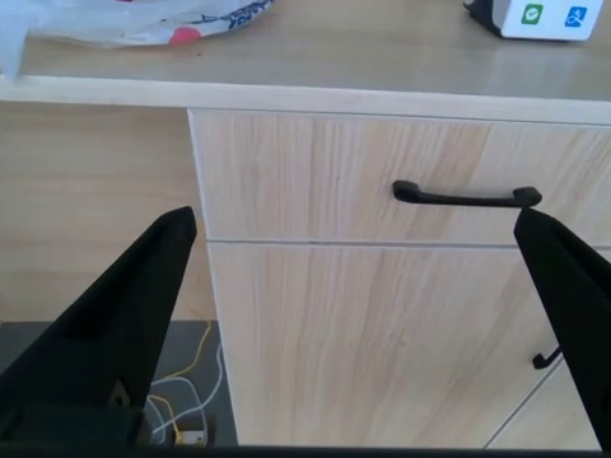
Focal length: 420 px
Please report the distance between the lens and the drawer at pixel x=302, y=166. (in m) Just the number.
0.350
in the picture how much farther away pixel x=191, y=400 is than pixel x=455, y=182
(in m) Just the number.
0.749
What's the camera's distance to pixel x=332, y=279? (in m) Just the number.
0.444
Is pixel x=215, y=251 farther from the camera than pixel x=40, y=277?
no
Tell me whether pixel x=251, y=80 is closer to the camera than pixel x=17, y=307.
yes
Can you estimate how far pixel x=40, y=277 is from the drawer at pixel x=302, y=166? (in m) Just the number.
1.075
